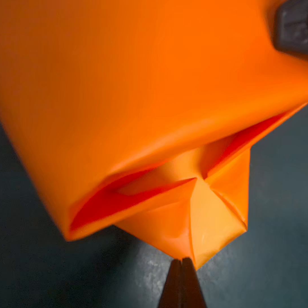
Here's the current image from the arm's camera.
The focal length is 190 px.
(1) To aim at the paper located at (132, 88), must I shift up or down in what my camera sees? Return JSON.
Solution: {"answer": "up"}
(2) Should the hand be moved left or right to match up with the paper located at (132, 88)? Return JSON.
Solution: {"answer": "left"}
